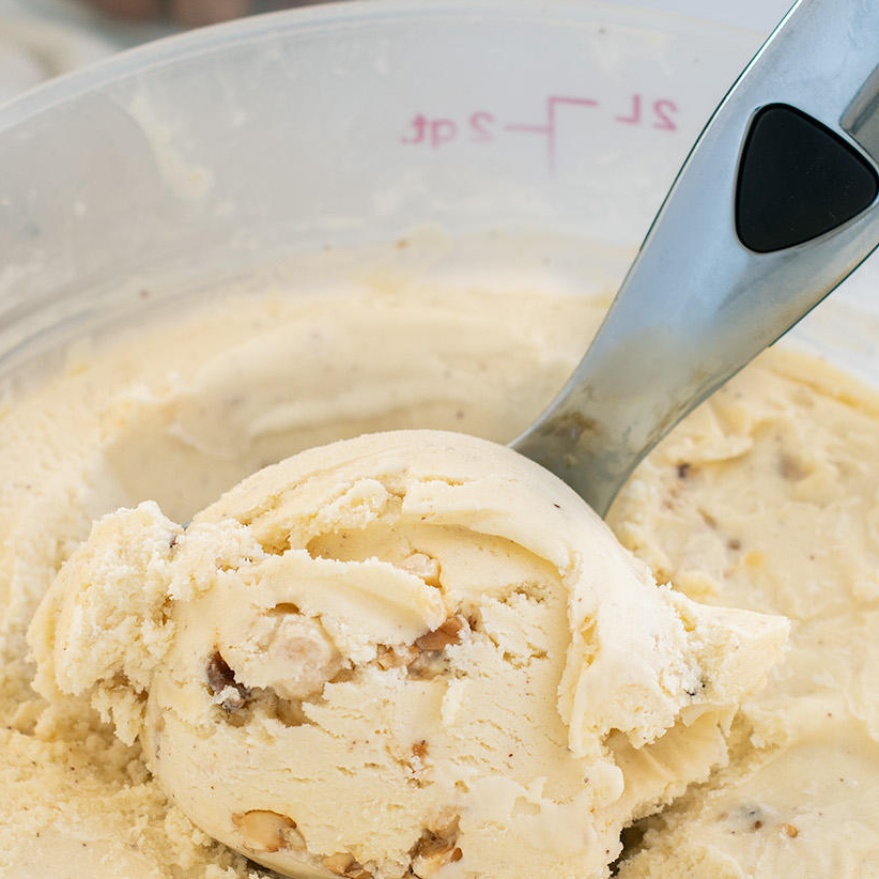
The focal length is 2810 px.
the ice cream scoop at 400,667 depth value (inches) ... 11.8
